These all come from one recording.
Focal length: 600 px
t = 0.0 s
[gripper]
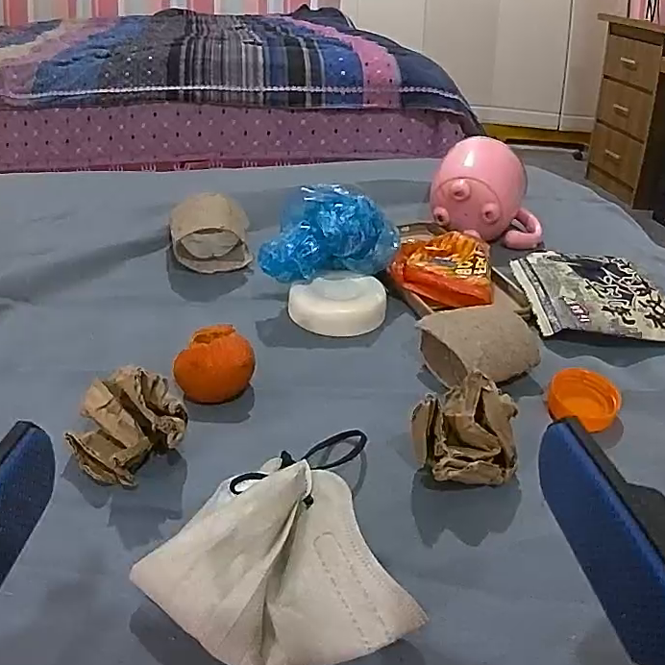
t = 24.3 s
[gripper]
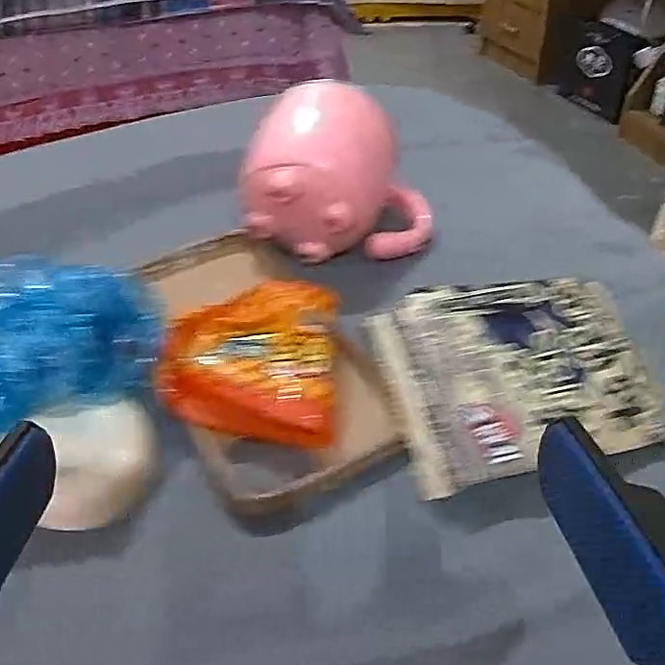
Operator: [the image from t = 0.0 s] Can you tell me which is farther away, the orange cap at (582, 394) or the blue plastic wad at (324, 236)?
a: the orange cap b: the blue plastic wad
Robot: b: the blue plastic wad
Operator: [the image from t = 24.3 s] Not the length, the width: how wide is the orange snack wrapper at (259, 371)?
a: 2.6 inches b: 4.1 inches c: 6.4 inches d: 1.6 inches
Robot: a: 2.6 inches
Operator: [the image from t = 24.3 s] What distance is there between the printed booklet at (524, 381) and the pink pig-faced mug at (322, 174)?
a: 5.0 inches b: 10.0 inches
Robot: a: 5.0 inches
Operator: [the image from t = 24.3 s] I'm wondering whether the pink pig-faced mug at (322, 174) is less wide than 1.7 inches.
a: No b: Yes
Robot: a: No
